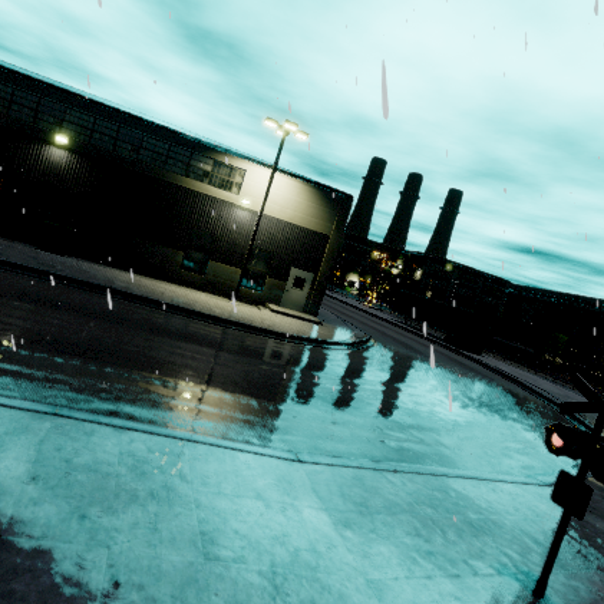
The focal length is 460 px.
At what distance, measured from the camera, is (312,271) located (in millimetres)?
27961

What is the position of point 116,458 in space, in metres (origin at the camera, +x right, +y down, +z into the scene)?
(-2.31, 1.94, 5.73)

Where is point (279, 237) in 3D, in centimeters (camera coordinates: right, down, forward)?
(-137, -383, 2707)

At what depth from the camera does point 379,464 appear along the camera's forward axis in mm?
8345

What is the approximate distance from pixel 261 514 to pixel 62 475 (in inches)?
90.5

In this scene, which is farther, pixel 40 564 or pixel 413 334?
pixel 413 334

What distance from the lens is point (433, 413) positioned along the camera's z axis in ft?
49.1

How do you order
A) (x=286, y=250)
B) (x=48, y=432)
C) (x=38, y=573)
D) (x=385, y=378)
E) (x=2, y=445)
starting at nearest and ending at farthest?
(x=38, y=573)
(x=2, y=445)
(x=48, y=432)
(x=385, y=378)
(x=286, y=250)

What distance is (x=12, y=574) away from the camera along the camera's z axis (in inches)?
142

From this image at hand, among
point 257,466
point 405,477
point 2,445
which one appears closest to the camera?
point 2,445

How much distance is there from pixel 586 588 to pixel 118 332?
36.7 ft

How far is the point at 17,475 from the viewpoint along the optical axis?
15.7 ft

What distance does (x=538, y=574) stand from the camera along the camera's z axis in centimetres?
632

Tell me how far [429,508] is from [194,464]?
3739 millimetres

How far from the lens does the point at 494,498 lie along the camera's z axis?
28.1ft

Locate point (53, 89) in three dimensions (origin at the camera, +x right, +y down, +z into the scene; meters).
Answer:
(-12.51, -10.70, 22.76)

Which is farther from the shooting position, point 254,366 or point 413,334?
point 413,334

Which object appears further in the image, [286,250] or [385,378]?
[286,250]

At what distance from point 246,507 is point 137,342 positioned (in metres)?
7.60

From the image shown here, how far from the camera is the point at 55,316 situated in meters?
12.0

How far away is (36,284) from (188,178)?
480 inches

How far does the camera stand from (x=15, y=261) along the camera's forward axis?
16.2 m

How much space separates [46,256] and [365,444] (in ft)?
55.0
